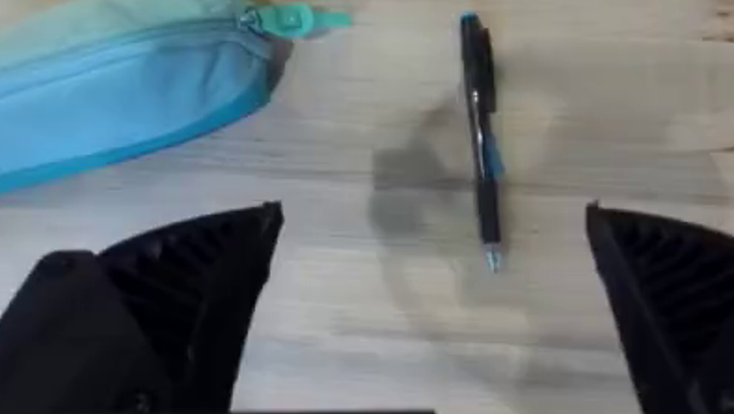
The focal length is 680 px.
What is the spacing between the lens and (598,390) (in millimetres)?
396

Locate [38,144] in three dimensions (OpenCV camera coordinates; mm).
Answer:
(-170, -33, 371)

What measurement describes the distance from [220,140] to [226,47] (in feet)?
0.267

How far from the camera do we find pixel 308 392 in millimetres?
422

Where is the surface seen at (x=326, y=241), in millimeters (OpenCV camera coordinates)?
(-23, 20, 407)

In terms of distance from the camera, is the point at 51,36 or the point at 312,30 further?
the point at 312,30

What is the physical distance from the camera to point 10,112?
337 mm

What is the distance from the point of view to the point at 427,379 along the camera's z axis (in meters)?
0.410

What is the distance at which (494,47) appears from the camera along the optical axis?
0.376 meters

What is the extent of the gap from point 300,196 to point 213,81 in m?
0.089

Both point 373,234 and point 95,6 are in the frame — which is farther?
point 373,234

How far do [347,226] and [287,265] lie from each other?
4.3 cm

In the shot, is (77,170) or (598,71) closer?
(598,71)

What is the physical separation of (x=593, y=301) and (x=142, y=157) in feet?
0.910

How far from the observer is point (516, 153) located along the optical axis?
0.383 m

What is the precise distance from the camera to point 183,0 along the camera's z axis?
0.338 metres

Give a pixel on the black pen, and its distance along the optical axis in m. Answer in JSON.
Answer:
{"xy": [479, 138], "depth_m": 0.380}

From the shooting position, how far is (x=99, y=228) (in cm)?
42.7
